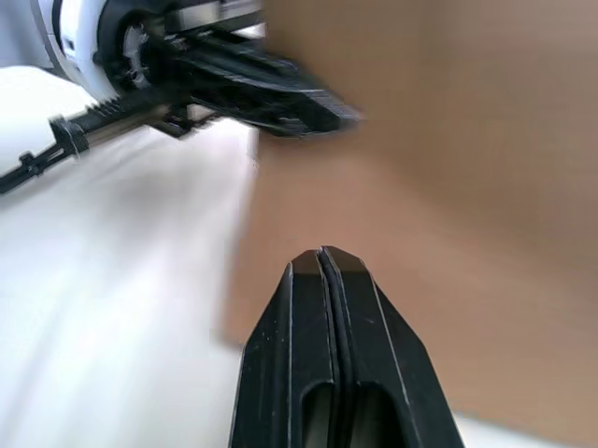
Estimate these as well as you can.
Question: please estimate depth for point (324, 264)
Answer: That's 7.8 centimeters.

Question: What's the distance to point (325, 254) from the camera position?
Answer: Maybe 8.3 centimeters.

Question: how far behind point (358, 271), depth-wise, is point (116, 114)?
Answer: Close to 7.0 centimeters.

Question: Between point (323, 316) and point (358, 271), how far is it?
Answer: About 1.5 centimeters, straight-line.

